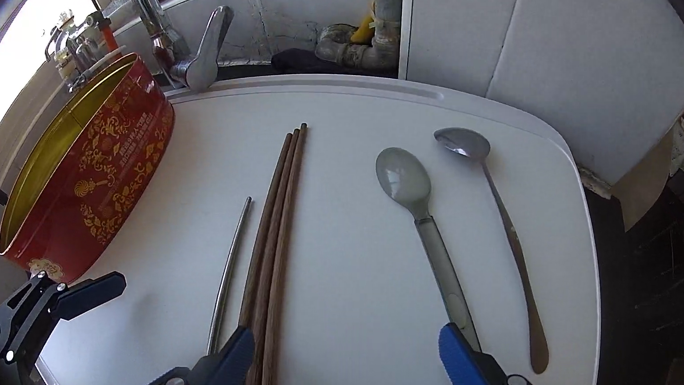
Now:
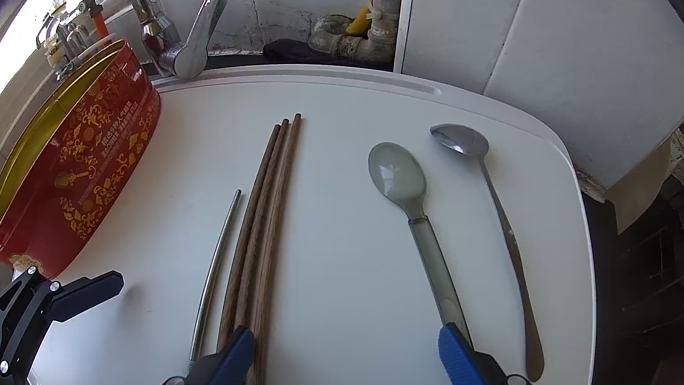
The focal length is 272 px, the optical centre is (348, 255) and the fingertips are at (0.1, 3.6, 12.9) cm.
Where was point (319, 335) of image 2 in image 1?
[328, 332]
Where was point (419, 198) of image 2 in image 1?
[424, 199]
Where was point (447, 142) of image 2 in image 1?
[451, 145]
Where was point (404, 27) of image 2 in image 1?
[406, 34]
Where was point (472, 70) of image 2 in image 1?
[474, 74]
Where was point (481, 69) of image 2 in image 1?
[482, 72]
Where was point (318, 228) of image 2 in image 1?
[329, 231]
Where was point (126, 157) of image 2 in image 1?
[143, 166]
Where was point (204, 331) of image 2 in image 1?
[220, 330]
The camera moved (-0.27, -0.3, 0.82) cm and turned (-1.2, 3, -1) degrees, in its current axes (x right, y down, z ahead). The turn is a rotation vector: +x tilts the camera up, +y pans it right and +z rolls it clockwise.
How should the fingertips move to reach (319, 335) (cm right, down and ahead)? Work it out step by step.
In image 1: (328, 332)
Lens distortion: small
Without the rotation = (328, 332) rotated by (1.2, -3, 1) degrees = (312, 326)
Shift in y = 326 - 335 = -9 px, too small to triangulate
Depth ≈ 12.6 cm
Right of the camera = (x - centre x) × depth / focal length = (319 - 348) × 12.6 / 272 = -1.3 cm
Down from the camera = (y - centre y) × depth / focal length = (335 - 255) × 12.6 / 272 = 3.7 cm
From the fingertips = (right, down, depth) - fingertips = (-1.3, 3.7, 12.6) - (0.1, 3.6, 12.9) = (-1.4, 0.1, -0.3) cm
Would closing now pinch that exact spot? yes
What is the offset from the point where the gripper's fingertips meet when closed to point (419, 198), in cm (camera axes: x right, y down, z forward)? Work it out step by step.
In image 1: (424, 199)
Lens distortion: small
Without the rotation = (424, 199) rotated by (1.2, -3, 1) degrees = (410, 195)
Shift in x = 410 - 419 = -9 px, too small to triangulate
Depth ≈ 14.9 cm
Right of the camera = (x - centre x) × depth / focal length = (419 - 348) × 14.9 / 272 = 3.9 cm
Down from the camera = (y - centre y) × depth / focal length = (198 - 255) × 14.9 / 272 = -3.1 cm
From the fingertips = (right, down, depth) - fingertips = (3.9, -3.1, 14.9) - (0.1, 3.6, 12.9) = (3.8, -6.7, 2.0) cm
Would closing now pinch that exact spot? no
